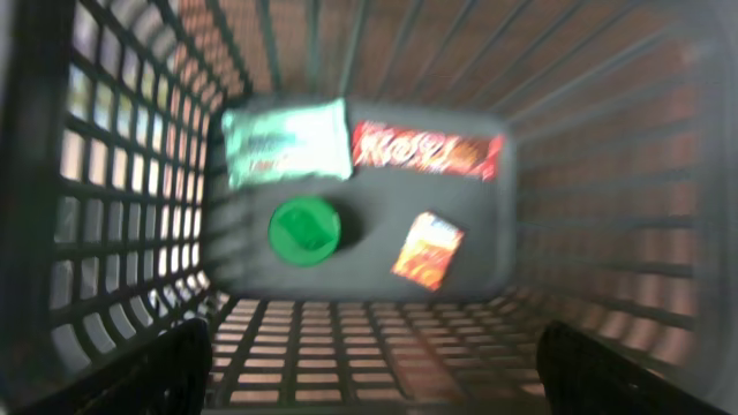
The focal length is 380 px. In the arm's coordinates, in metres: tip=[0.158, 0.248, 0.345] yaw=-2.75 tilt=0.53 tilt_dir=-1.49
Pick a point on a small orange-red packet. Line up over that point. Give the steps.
Small orange-red packet: at (429, 249)
Spot straight below the gripper: (322, 257)
Offset right in the picture: about 0.119 m
Offset up in the picture: about 0.003 m
Picture right, in the arm's axes = (cos(yaw), sin(yaw)) = (cos(-2.75), sin(-2.75)) = (-0.924, -0.382)
Picture up, in the arm's axes = (-sin(yaw), cos(yaw)) = (0.382, -0.924)
Move = offset right * picture right + offset up * picture up = 0.119 * (-0.924, -0.382) + 0.003 * (0.382, -0.924) = (-0.109, -0.048) m
Goal = tip + move = (0.158, 0.248) + (-0.109, -0.048) = (0.049, 0.200) m
Distance to move = sqrt((-0.109)^2 + (-0.048)^2) = 0.119 m
Already lined up (within 0.02 m)? 0.119 >= 0.02, so no
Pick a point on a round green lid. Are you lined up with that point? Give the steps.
Round green lid: at (305, 231)
Spot straight below the gripper: (322, 257)
Offset right in the picture: about -0.016 m
Offset up in the picture: about 0.023 m
Picture right, in the arm's axes = (cos(yaw), sin(yaw)) = (cos(-2.75), sin(-2.75)) = (-0.924, -0.382)
Picture up, in the arm's axes = (-sin(yaw), cos(yaw)) = (0.382, -0.924)
Move = offset right * picture right + offset up * picture up = -0.016 * (-0.924, -0.382) + 0.023 * (0.382, -0.924) = (0.024, -0.015) m
Goal = tip + move = (0.158, 0.248) + (0.024, -0.015) = (0.182, 0.233) m
Distance to move = sqrt(0.024^2 + (-0.015)^2) = 0.028 m
Lined up (within 0.02 m)? 0.028 >= 0.02, so no
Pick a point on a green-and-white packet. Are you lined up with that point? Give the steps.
Green-and-white packet: at (284, 141)
Spot straight below the gripper: (322, 257)
Offset right in the picture: about -0.039 m
Offset up in the picture: about 0.117 m
Picture right, in the arm's axes = (cos(yaw), sin(yaw)) = (cos(-2.75), sin(-2.75)) = (-0.924, -0.382)
Picture up, in the arm's axes = (-sin(yaw), cos(yaw)) = (0.382, -0.924)
Move = offset right * picture right + offset up * picture up = -0.039 * (-0.924, -0.382) + 0.117 * (0.382, -0.924) = (0.081, -0.093) m
Goal = tip + move = (0.158, 0.248) + (0.081, -0.093) = (0.239, 0.155) m
Distance to move = sqrt(0.081^2 + (-0.093)^2) = 0.123 m
Lined up (within 0.02 m)? 0.123 >= 0.02, so no
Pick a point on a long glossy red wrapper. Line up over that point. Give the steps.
Long glossy red wrapper: at (427, 150)
Spot straight below the gripper: (322, 257)
Offset right in the picture: about 0.120 m
Offset up in the picture: about 0.116 m
Picture right, in the arm's axes = (cos(yaw), sin(yaw)) = (cos(-2.75), sin(-2.75)) = (-0.924, -0.382)
Picture up, in the arm's axes = (-sin(yaw), cos(yaw)) = (0.382, -0.924)
Move = offset right * picture right + offset up * picture up = 0.120 * (-0.924, -0.382) + 0.116 * (0.382, -0.924) = (-0.067, -0.153) m
Goal = tip + move = (0.158, 0.248) + (-0.067, -0.153) = (0.091, 0.095) m
Distance to move = sqrt((-0.067)^2 + (-0.153)^2) = 0.167 m
Already lined up (within 0.02 m)? 0.167 >= 0.02, so no
